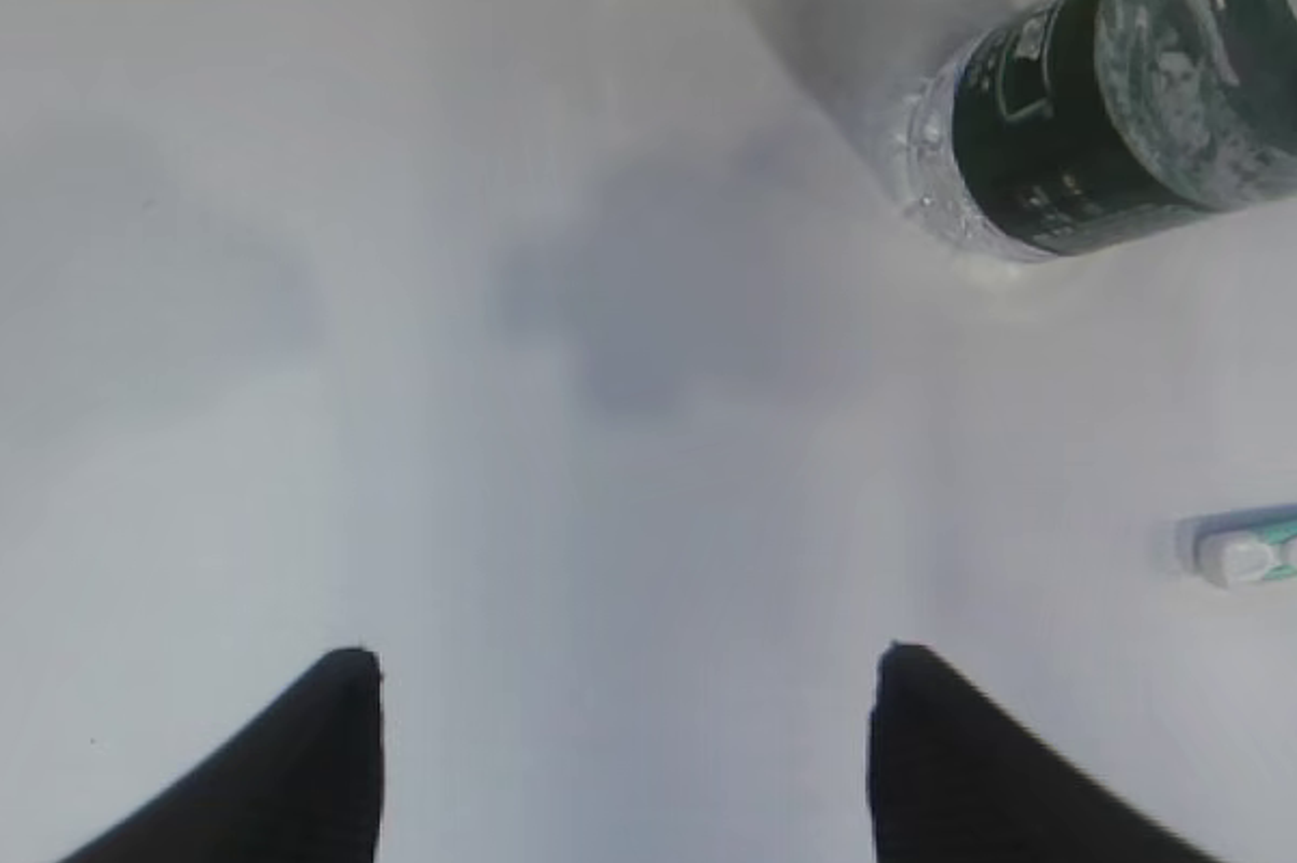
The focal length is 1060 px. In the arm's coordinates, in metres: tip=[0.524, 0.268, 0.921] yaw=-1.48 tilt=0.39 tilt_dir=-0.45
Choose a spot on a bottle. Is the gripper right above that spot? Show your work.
Bottle: at (1129, 111)
Spot straight below the gripper: (495, 547)
Offset right in the image ≈ 0.108 m
Offset up in the image ≈ 0.093 m
Image right, in the arm's axes = (cos(yaw), sin(yaw)) = (cos(-1.48), sin(-1.48)) = (0.091, -0.996)
Image up, in the arm's axes = (-sin(yaw), cos(yaw)) = (0.996, 0.091)
Move = offset right × image right + offset up × image up = 0.108 × (0.091, -0.996) + 0.093 × (0.996, 0.091) = (0.102, -0.099) m
Target = tip + move = (0.524, 0.268) + (0.102, -0.099) = (0.626, 0.169) m
Length of the move = √(0.102² + (-0.099)²) = 0.142 m
Lined up (within 0.02 m)? 0.142 ≥ 0.02, so no
